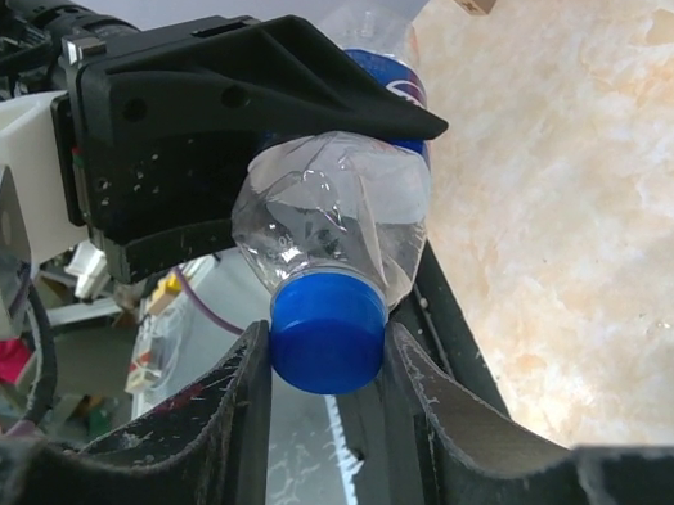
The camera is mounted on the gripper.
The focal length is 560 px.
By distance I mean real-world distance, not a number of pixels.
### distance from the spot at 620,296 to the spot at 346,181?
~251 mm.

### What's the front-to-back distance from the blue cap near 328,330 to the spot at 153,332, relative to the camera?
~842 mm.

### I'd like the distance from the camera to the spot at 655,297.
~325 mm.

### please estimate depth for the spot at 346,181
~168 mm.

### Which lies at a shorter distance from the camera: the spot at 358,392 or the spot at 620,296?
The spot at 358,392.

### How far apart are the spot at 335,204 and the blue cap near 328,330 in real space, point to point?
~46 mm.

### How much distance separates the camera from the spot at 335,204?
~164 mm.

